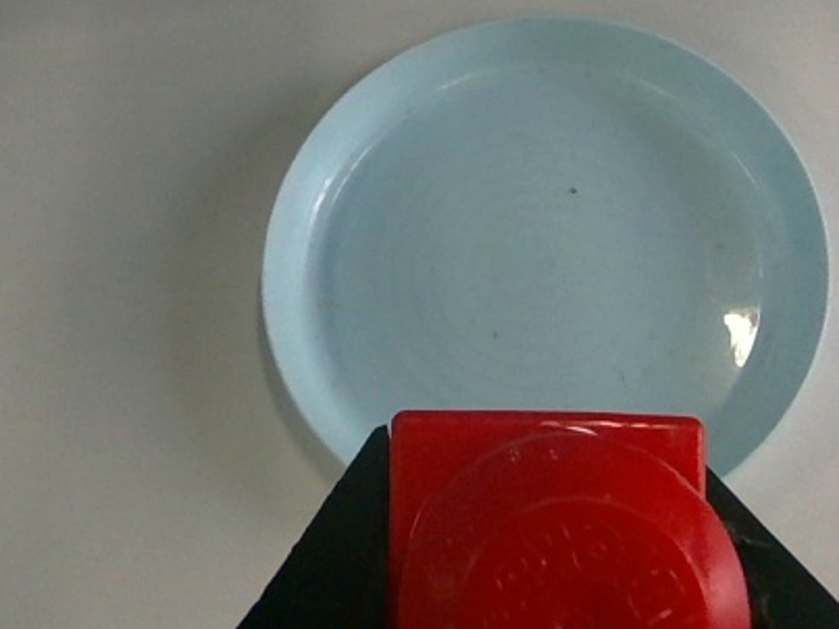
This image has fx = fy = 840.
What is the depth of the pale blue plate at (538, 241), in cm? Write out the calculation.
Physical size ≈ 18.6 cm
Edge pixels: (268, 233), (826, 251)
Size in pixels = √((826 - 268)² + (251 - 233)²) = 558 px
Distance from the camera = focal length · physical size / size in pixels = 840 · 18.6 / 558 = 28.0 cm
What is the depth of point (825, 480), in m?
0.25
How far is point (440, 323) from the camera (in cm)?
28.4
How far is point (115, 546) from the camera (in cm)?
26.7
